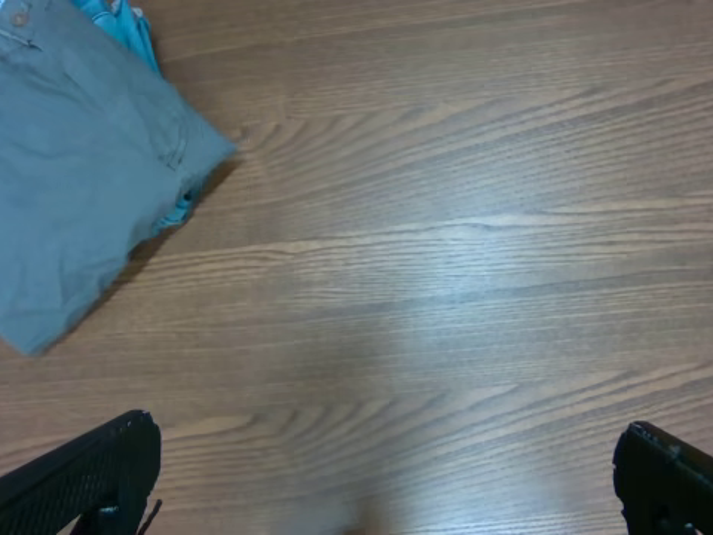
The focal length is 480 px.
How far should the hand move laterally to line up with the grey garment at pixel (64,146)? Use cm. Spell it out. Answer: twenty-seven centimetres left
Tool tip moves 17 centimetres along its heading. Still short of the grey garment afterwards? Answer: yes
